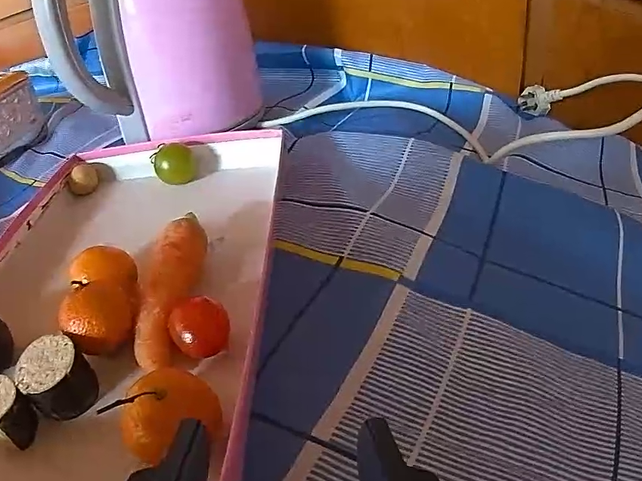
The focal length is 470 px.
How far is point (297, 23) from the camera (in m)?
0.474
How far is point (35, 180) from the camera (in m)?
0.418
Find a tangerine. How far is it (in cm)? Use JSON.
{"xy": [168, 408], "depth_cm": 16.3}
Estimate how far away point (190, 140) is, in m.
0.347
